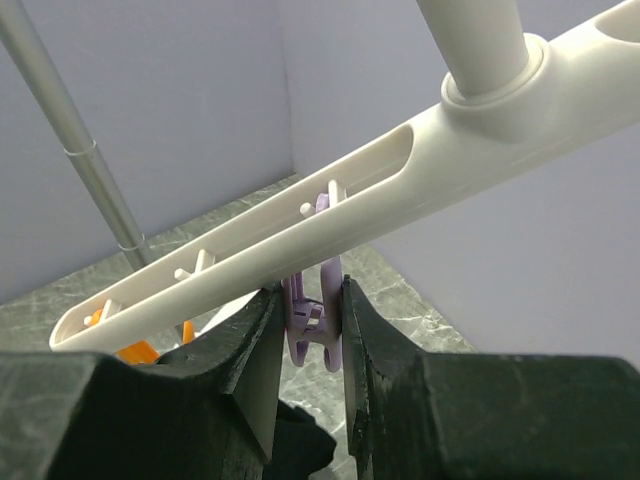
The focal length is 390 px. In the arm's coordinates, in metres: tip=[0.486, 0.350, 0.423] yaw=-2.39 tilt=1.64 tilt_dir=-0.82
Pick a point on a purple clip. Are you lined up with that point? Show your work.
Purple clip: pixel (322, 320)
Going straight down, the gripper lands at: (313, 286)
Error right in the image ≈ 0.004 m
Error up in the image ≈ -0.015 m
Image right, in the arm's axes = (cos(yaw), sin(yaw)) = (cos(-2.39), sin(-2.39)) = (-0.731, -0.683)
Image up, in the arm's axes = (-sin(yaw), cos(yaw)) = (0.683, -0.731)
Move = error right · image right + error up · image up = 0.004 · (-0.731, -0.683) + (-0.015) · (0.683, -0.731) = (-0.013, 0.008) m
Goal = tip + move = (0.486, 0.350) + (-0.013, 0.008) = (0.473, 0.358) m
Length of the move = √((-0.013)² + 0.008²) = 0.015 m
Lined up (within 0.02 m)? 0.015 < 0.02, so yes
